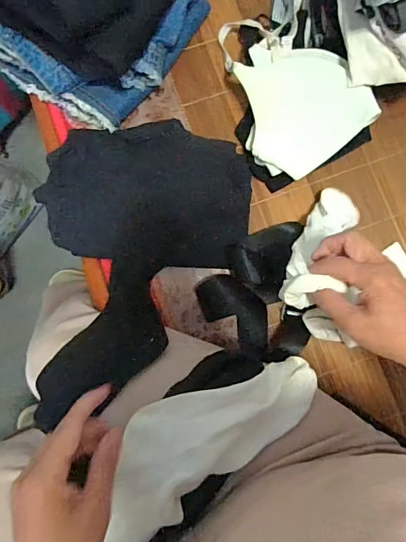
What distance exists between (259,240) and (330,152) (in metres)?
0.142

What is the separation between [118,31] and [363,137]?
33.4 centimetres

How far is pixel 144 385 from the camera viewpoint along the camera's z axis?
1.509 ft

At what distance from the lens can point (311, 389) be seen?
447 mm

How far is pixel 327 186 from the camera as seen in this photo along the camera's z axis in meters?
0.557

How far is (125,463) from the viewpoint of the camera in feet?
1.297

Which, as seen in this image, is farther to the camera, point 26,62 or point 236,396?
point 26,62

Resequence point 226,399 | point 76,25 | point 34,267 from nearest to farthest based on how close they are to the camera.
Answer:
point 226,399
point 76,25
point 34,267

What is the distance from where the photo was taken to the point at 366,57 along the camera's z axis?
1.570ft

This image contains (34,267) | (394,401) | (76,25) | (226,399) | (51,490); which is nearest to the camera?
(51,490)

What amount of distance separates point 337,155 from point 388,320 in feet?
0.851

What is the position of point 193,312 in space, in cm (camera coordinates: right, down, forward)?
(-1.2, 5.2, 56.0)

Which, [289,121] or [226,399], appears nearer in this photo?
[226,399]

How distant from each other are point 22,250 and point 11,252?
0.025 m

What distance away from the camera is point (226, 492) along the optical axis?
424 millimetres

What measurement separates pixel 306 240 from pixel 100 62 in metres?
0.326

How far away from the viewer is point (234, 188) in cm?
55.4

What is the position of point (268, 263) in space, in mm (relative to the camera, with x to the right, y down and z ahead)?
(87, -11, 557)

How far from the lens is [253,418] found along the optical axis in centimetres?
39.9

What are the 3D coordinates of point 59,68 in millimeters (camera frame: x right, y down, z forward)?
(-173, -245, 504)

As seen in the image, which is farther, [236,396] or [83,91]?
[83,91]

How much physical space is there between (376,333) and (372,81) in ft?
1.071

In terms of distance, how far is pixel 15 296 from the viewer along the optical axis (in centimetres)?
106.2
